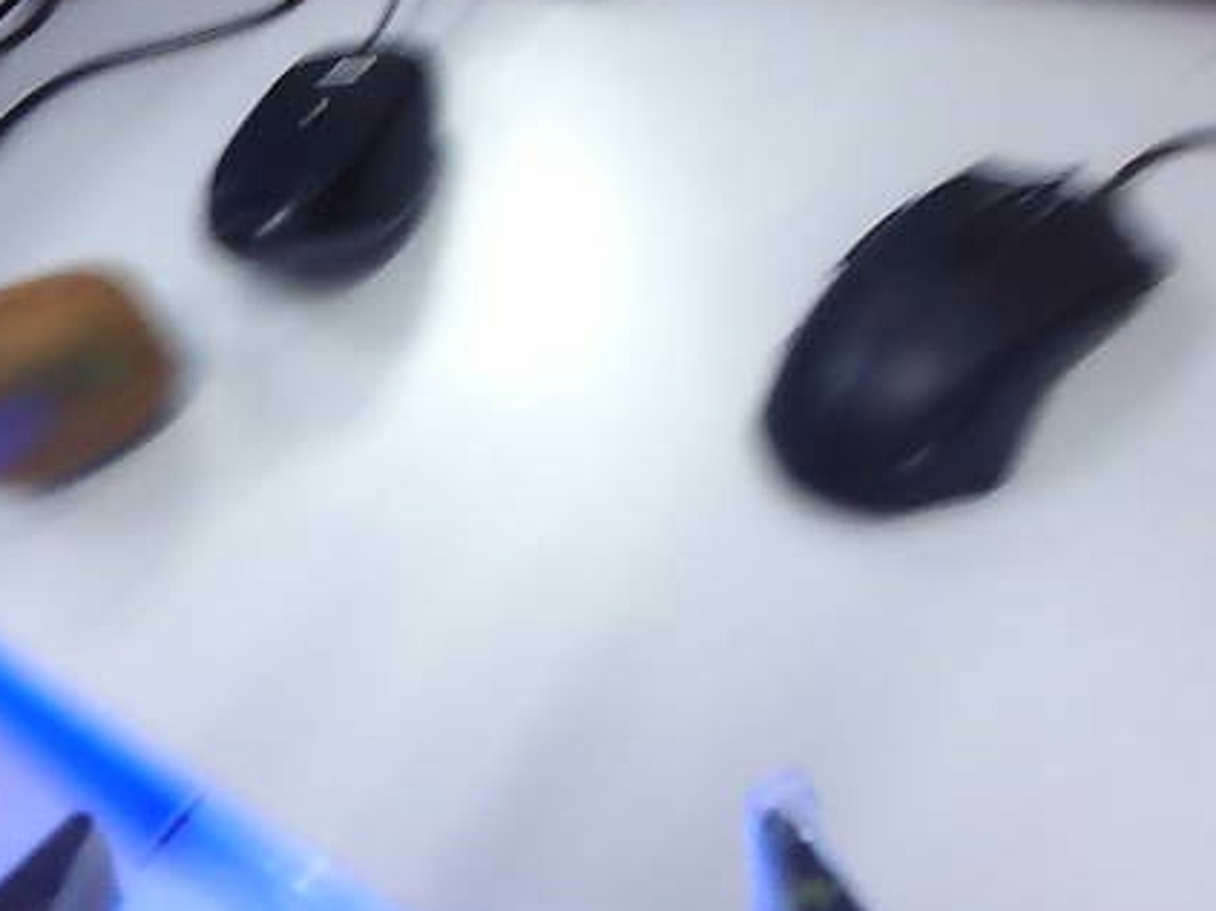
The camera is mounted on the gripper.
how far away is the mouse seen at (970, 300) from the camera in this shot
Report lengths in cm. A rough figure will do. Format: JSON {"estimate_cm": 33}
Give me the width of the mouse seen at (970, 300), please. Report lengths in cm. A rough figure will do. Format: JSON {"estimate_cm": 6}
